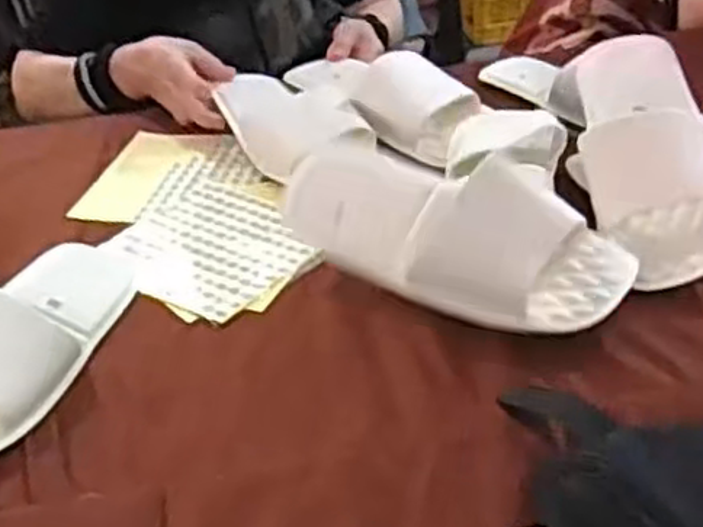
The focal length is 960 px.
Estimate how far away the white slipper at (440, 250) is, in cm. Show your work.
Edges: (295, 168), (628, 295)
True span across the line of sight ≈ 27.2 cm
Span in pixels = √((628 - 295)² + (295 - 168)²) = 356 px
Distance = focal length · true span / span in pixels = 960 · 27.2 / 356 = 73.3 cm
